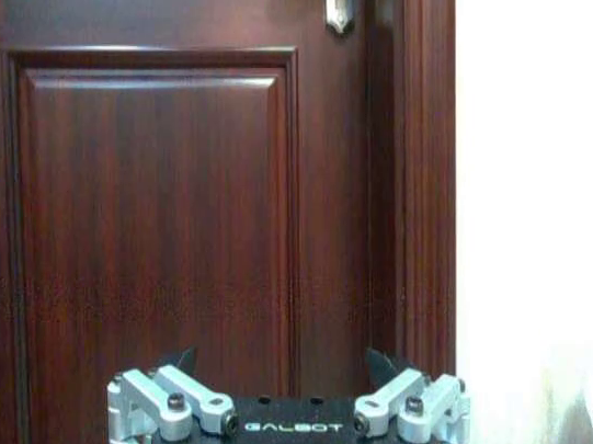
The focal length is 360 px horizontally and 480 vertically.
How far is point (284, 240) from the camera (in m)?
0.565
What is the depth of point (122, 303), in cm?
54.8
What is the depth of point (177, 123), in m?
0.548
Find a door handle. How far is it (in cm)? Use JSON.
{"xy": [345, 3], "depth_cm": 55.2}
